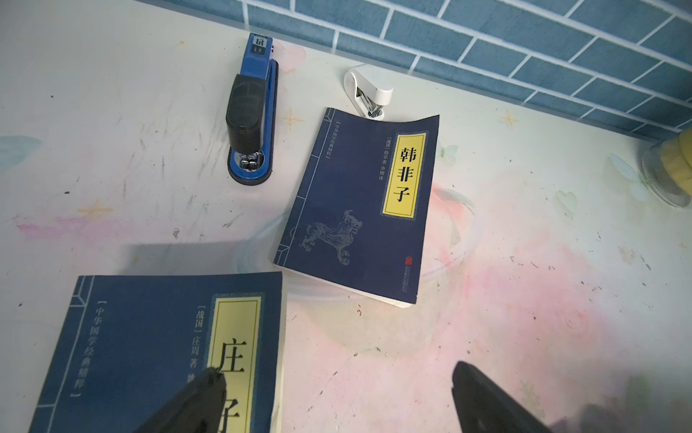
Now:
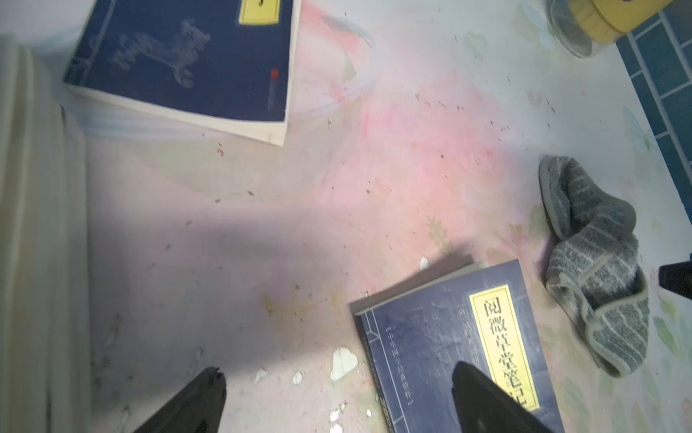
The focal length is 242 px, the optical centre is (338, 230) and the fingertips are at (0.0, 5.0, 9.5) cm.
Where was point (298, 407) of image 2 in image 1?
out of view
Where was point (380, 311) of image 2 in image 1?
out of view
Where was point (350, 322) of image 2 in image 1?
out of view
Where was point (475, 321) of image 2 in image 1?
out of view
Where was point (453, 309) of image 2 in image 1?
out of view
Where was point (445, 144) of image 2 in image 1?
[537, 305]
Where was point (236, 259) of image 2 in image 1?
[365, 408]
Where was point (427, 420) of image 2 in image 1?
out of view
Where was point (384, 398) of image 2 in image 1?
out of view
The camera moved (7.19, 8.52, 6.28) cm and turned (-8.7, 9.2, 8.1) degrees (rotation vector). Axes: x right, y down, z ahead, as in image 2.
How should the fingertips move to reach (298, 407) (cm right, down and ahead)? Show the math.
In image 1: out of view, so can't triangulate
Depth: about 14.9 cm
Right of the camera: about -2.5 cm
Down from the camera: about 10.2 cm
From the fingertips = (right, down, depth) - fingertips = (-2.5, 10.2, 14.9) - (0.0, 5.0, 9.5) = (-2.5, 5.2, 5.4) cm
Between the fingers? no
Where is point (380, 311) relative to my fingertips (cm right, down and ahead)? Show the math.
In image 1: out of view, so can't triangulate
Depth: about 17.0 cm
Right of the camera: about 2.9 cm
Down from the camera: about 5.3 cm
From the fingertips = (right, down, depth) - fingertips = (2.9, 5.3, 17.0) - (0.0, 5.0, 9.5) = (2.9, 0.3, 7.5) cm
Between the fingers? no
